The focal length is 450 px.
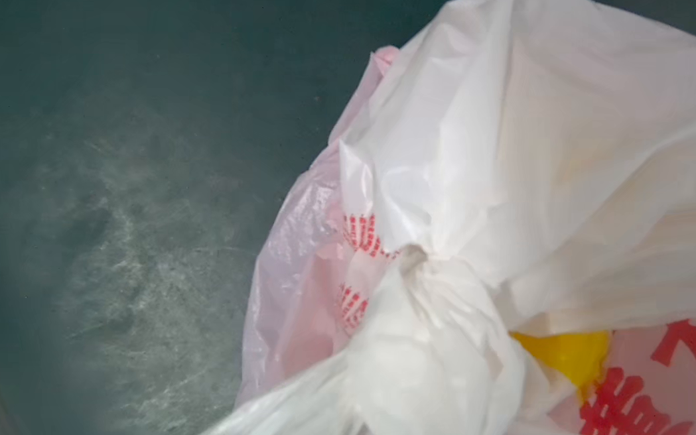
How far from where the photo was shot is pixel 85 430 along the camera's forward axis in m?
0.226

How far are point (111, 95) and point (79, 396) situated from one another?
12.6 cm

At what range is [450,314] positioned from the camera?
0.075m

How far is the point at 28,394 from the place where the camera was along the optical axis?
0.224 meters

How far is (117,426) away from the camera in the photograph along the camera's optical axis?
0.227m

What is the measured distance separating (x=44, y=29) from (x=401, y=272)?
0.707 ft

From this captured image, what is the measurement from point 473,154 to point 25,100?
0.217 metres

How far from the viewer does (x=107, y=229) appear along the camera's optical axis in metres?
0.224

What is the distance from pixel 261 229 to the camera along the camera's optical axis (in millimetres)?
226

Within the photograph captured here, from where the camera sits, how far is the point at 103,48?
221 mm

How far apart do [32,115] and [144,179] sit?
5.0cm

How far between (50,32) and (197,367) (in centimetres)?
15.3

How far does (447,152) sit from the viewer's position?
76 mm

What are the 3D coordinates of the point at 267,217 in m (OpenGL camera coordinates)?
(-0.036, 0.000, -0.227)

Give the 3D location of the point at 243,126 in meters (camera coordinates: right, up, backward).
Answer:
(-0.047, 0.041, -0.225)

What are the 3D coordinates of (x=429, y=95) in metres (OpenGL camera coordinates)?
(0.016, 0.021, -0.080)

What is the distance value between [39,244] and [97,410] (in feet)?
0.241

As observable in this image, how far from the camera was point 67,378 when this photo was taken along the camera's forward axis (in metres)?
0.225
